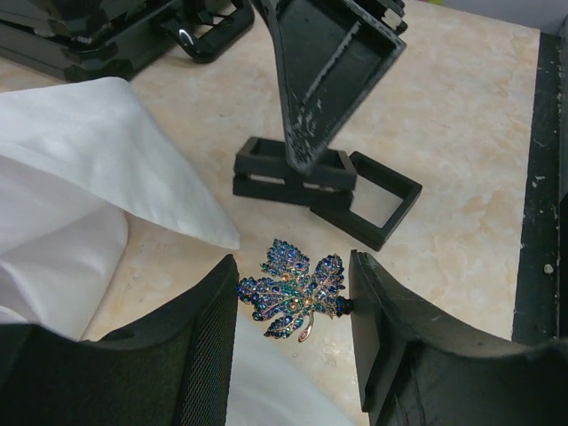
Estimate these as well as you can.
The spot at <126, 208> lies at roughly 21.3 cm from the camera.
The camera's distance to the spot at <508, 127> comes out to 40.0 cm.
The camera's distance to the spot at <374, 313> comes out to 10.2 cm.
